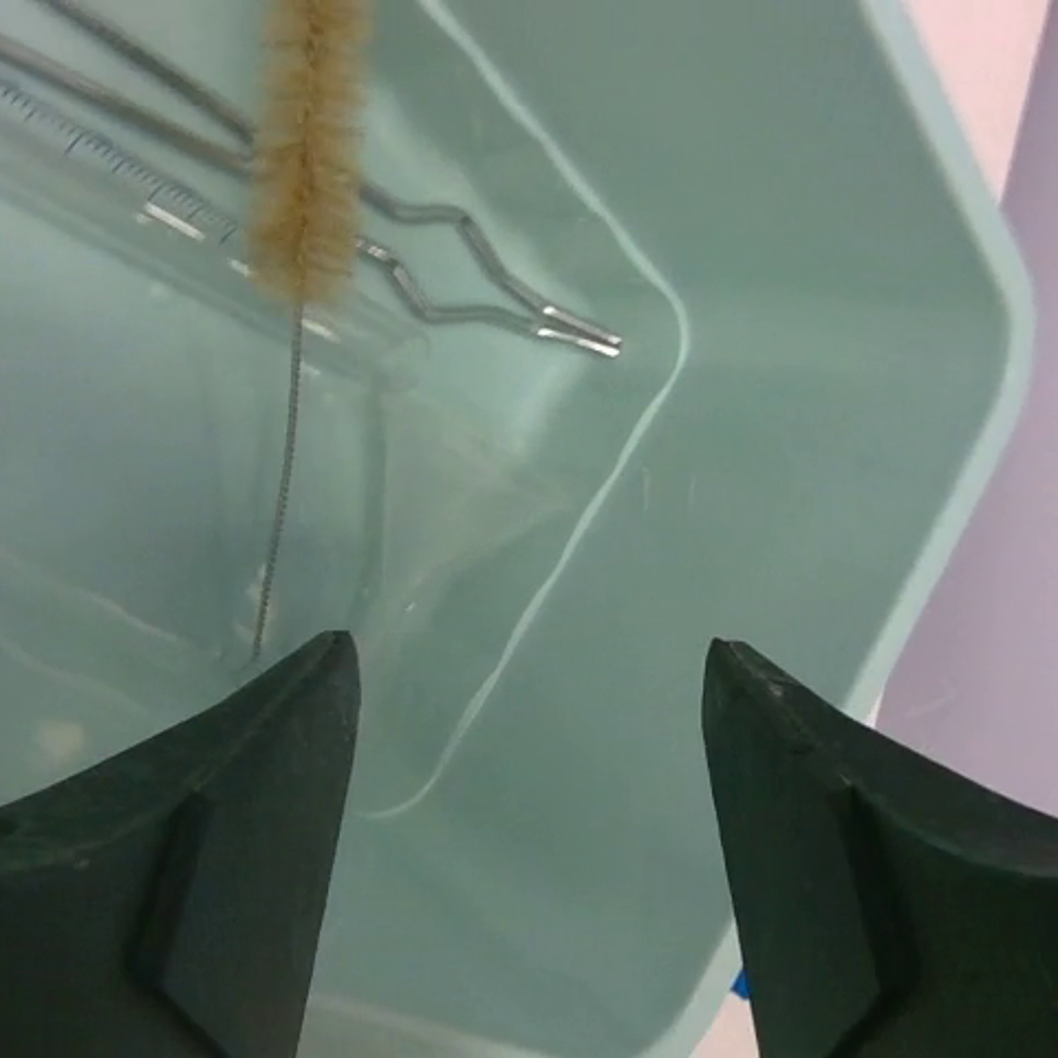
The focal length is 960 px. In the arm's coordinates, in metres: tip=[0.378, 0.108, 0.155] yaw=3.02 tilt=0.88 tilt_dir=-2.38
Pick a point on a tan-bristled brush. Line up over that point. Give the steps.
Tan-bristled brush: pixel (303, 214)
Spot straight below the gripper: (208, 493)
Error right in the image: about 0.032 m
Error up in the image: about 0.074 m
Image right, in the arm's axes = (cos(yaw), sin(yaw)) = (cos(3.02), sin(3.02)) = (-0.993, 0.121)
Image up, in the arm's axes = (-sin(yaw), cos(yaw)) = (-0.121, -0.993)
Move = error right * image right + error up * image up = 0.032 * (-0.993, 0.121) + 0.074 * (-0.121, -0.993) = (-0.041, -0.070) m
New position = tip + move = (0.378, 0.108) + (-0.041, -0.070) = (0.337, 0.038) m
Length of the move = sqrt((-0.041)^2 + (-0.070)^2) = 0.081 m
Already lined up (within 0.02 m)? 0.081 >= 0.02, so no
